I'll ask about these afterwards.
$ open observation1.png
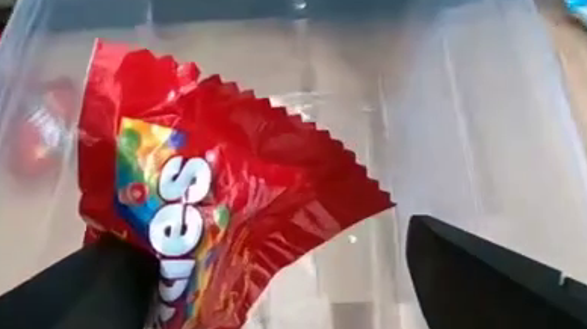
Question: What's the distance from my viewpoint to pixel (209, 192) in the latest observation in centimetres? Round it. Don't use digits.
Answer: Nine centimetres

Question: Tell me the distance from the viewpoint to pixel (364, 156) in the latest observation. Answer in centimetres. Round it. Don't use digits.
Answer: Thirty-two centimetres

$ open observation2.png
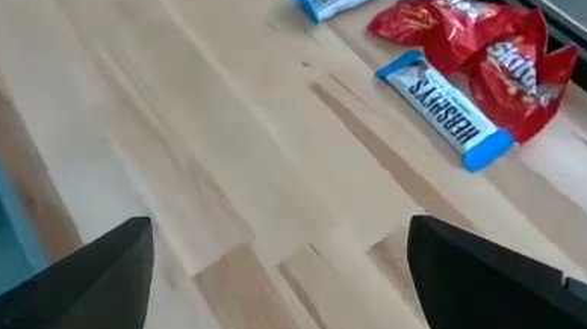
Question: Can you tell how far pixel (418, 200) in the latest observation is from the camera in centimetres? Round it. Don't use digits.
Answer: Thirty centimetres

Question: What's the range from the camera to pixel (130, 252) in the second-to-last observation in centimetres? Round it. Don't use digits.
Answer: Nine centimetres

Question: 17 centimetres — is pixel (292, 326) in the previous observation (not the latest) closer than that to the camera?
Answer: No

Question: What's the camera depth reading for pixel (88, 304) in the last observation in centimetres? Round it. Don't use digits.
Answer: Seven centimetres

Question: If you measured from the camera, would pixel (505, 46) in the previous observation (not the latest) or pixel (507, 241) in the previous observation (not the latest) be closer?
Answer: Pixel (505, 46) in the previous observation (not the latest)

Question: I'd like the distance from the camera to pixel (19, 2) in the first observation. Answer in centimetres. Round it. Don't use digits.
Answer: Nineteen centimetres

